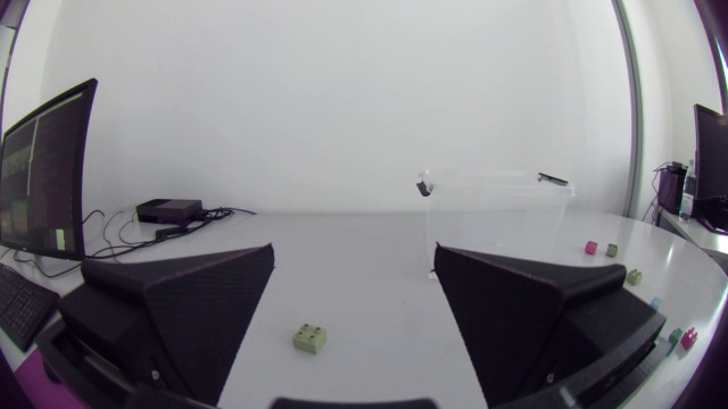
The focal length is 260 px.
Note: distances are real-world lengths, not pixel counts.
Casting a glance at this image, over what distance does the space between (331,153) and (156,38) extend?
2.900 ft

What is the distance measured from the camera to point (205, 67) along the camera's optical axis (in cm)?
71.7

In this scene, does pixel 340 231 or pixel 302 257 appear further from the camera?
pixel 340 231

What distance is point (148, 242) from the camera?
0.507 meters

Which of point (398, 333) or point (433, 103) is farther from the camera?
point (433, 103)

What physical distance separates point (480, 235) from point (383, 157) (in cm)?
45.3

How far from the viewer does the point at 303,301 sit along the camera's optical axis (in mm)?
370

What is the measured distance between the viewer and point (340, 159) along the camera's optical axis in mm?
784

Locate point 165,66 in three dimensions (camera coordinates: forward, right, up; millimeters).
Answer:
(709, -712, 451)

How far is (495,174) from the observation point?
508 mm

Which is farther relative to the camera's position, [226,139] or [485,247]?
[226,139]

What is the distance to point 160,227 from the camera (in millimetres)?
636

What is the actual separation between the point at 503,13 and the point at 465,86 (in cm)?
36.6

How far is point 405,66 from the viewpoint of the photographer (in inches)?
28.40

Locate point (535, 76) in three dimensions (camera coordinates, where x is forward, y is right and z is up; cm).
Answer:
(71.2, 66.7, 39.9)

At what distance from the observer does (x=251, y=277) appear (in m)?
0.083

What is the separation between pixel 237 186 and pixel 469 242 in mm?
720
